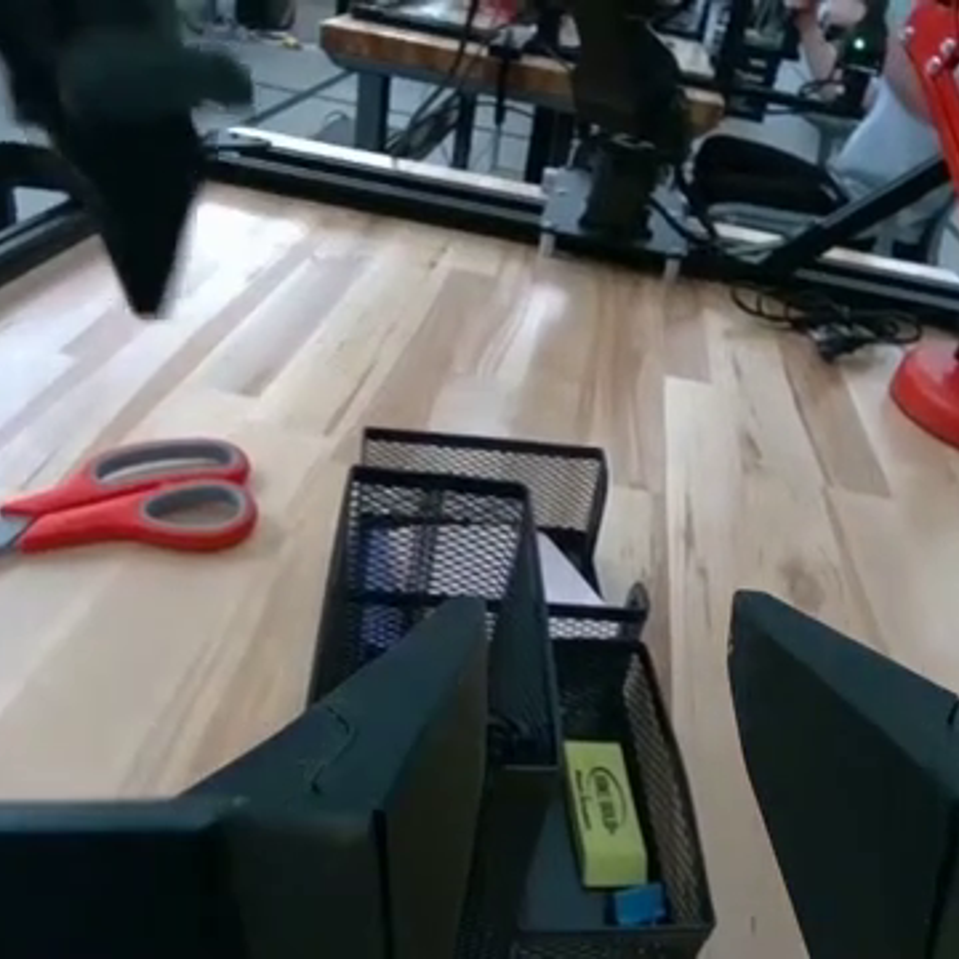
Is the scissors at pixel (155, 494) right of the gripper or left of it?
Left
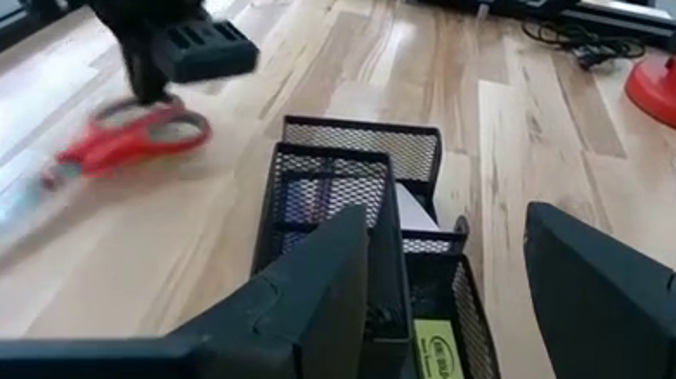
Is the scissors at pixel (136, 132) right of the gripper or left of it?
Left
